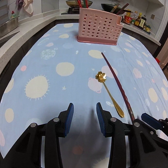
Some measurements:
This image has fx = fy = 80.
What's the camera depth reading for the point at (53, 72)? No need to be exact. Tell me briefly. Estimated at 190mm.
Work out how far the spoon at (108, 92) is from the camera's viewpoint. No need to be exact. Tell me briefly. Approximately 174mm.
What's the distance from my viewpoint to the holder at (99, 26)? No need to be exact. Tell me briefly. Depth: 236mm.
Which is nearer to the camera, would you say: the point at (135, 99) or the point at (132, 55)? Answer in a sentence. The nearer one is the point at (135, 99).
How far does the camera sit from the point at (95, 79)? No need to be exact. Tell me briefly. 190mm.
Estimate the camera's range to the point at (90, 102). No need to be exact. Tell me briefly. Somewhere near 158mm.
